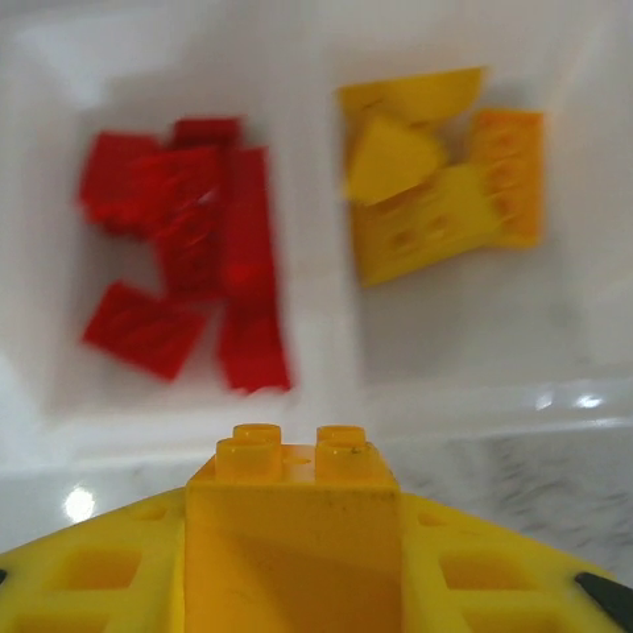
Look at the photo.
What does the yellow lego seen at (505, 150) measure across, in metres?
0.026 meters

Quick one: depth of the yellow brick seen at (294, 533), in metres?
0.077 meters

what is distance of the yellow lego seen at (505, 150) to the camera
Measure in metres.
0.231 meters

